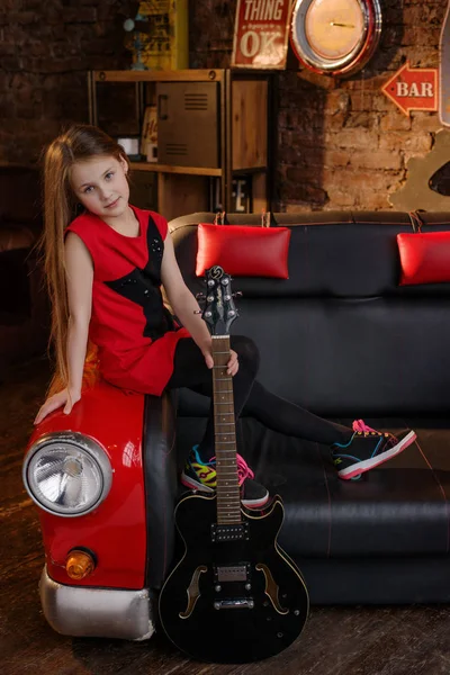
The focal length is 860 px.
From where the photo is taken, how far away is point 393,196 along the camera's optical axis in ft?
12.7

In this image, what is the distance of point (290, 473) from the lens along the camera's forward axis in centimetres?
215

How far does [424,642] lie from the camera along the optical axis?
203cm

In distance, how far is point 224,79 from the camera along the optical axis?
3.87m

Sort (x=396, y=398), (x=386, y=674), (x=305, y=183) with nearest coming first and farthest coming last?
(x=386, y=674)
(x=396, y=398)
(x=305, y=183)

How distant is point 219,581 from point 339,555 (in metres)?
0.30

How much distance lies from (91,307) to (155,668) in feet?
2.81

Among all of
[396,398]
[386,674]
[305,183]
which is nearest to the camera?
[386,674]

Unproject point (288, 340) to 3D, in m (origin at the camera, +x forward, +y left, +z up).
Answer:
(2.57, -0.19, -0.01)

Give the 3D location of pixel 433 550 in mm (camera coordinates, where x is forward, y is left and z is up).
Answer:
(2004, -487, -498)

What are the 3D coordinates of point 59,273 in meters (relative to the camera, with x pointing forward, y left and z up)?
(2.03, 0.39, 0.15)

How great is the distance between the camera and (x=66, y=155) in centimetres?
199

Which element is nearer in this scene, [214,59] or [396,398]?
[396,398]

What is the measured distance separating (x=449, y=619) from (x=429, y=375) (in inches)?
28.9

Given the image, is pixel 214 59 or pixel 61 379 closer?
pixel 61 379

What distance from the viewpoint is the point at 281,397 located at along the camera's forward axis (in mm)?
2488

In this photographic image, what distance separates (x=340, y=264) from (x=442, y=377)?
1.49ft

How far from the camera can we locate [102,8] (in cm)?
471

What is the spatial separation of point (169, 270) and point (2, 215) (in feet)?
7.17

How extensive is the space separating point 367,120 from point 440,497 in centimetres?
238

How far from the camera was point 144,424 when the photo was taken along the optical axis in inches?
74.6

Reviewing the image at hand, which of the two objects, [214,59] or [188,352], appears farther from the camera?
[214,59]

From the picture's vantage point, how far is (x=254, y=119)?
4117 mm
